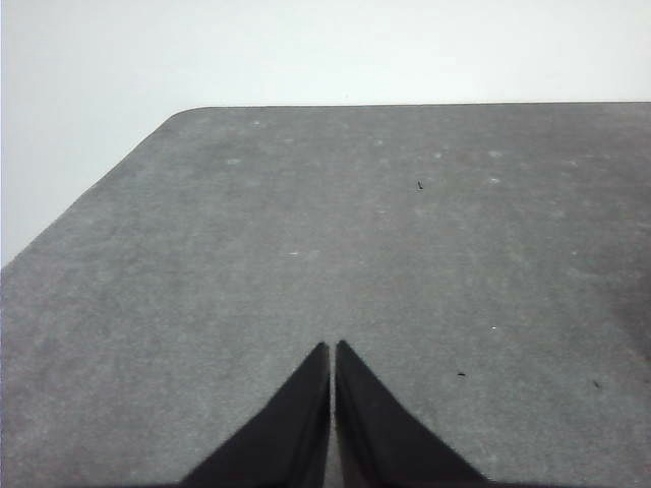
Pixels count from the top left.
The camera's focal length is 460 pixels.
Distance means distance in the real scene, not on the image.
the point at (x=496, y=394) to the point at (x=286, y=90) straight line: 55.3 centimeters
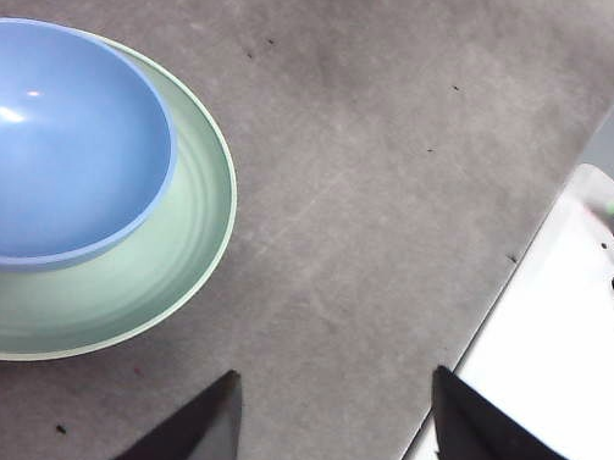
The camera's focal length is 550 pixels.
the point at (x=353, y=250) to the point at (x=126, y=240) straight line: 15.0 centimeters
